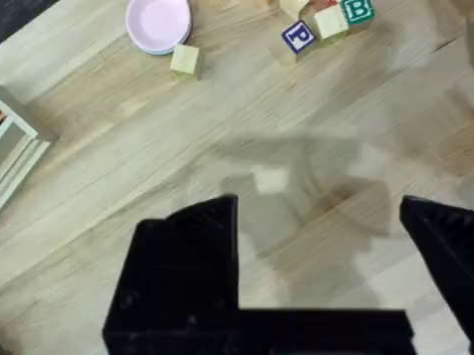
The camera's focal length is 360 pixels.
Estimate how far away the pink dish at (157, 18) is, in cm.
45.1
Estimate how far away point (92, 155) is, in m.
0.465
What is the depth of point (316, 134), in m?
0.429
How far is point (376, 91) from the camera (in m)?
0.421
